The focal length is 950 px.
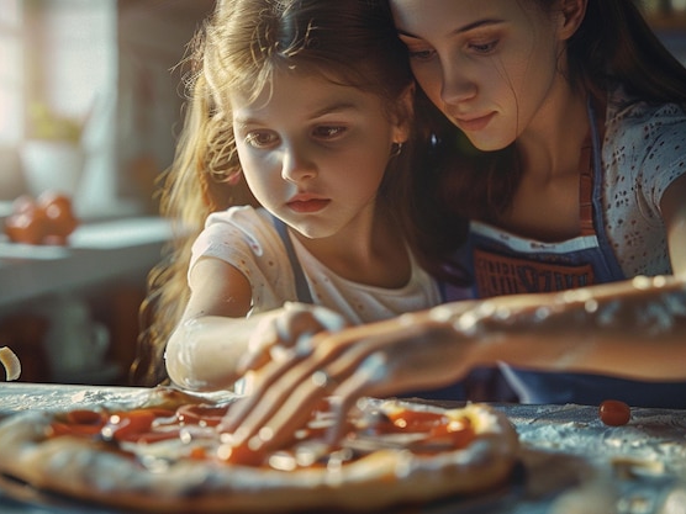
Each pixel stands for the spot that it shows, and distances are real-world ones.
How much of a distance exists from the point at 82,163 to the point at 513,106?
5.44ft

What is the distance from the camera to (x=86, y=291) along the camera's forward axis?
209 centimetres

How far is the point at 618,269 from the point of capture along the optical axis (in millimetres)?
1020

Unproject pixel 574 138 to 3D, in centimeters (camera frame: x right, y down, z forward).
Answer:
(25, -13, 104)

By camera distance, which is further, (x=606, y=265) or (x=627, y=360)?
(x=606, y=265)

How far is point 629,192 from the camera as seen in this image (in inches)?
38.1

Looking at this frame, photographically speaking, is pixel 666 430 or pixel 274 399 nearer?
pixel 274 399

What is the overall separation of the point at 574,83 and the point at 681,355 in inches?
17.6

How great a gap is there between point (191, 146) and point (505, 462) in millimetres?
617

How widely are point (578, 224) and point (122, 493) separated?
629 millimetres

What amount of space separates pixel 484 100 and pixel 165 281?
48 cm

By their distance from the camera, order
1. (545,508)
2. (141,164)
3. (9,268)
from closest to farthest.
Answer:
(545,508)
(9,268)
(141,164)

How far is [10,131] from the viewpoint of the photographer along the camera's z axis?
7.82 feet

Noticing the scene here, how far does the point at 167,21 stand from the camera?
2.29m

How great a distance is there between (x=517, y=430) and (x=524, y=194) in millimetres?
365

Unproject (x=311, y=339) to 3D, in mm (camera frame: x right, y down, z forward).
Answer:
(-22, 58, 660)

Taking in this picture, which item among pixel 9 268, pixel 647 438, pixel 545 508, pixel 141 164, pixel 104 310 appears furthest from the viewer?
pixel 141 164

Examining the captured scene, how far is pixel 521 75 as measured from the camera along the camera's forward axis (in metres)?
0.93

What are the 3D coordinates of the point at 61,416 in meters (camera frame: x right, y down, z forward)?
(-0.23, 0.13, 0.76)

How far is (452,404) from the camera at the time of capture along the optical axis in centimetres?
91

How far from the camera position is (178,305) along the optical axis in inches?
44.7

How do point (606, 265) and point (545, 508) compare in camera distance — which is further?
point (606, 265)

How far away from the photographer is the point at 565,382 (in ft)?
3.73
